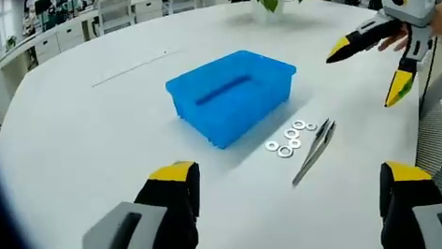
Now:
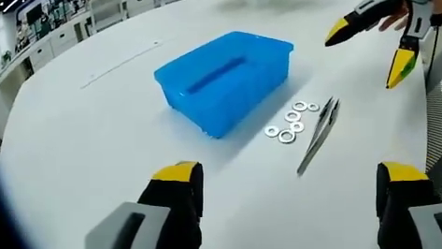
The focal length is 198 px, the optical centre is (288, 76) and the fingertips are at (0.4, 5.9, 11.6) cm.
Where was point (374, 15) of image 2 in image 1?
[374, 36]
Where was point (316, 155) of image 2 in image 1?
[311, 169]
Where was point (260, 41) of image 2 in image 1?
[265, 62]
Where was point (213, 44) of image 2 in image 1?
[221, 61]
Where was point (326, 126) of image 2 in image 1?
[322, 144]
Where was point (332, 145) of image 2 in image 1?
[327, 160]
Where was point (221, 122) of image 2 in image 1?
[226, 134]
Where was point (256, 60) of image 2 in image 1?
[261, 79]
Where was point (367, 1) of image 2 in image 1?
[369, 22]
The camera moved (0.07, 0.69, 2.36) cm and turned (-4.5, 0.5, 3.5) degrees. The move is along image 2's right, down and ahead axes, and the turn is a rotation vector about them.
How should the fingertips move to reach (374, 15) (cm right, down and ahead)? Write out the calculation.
Match in image 1: (374, 36)
Lens distortion: too large to triangulate
Depth by eye: about 25.8 cm
Right of the camera: about 12.5 cm
Down from the camera: about -8.8 cm
From the fingertips = (right, down, depth) - fingertips = (12.5, -8.8, 25.8) - (0.4, 5.9, 11.6) = (12.1, -14.7, 14.2) cm
Between the fingers? no
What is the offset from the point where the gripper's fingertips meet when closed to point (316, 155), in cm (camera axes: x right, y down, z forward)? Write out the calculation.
Match in image 1: (311, 169)
Lens distortion: small
With the camera's turn undone = (311, 169) rotated by (4.5, -0.5, -3.5) degrees = (314, 149)
Parallax in y = 149 - 155 = -6 px, too small to triangulate
Depth by eye: about 18.4 cm
Right of the camera: about 2.8 cm
Down from the camera: about 7.8 cm
From the fingertips = (right, down, depth) - fingertips = (2.8, 7.8, 18.4) - (0.4, 5.9, 11.6) = (2.4, 1.9, 6.8) cm
Between the fingers? no
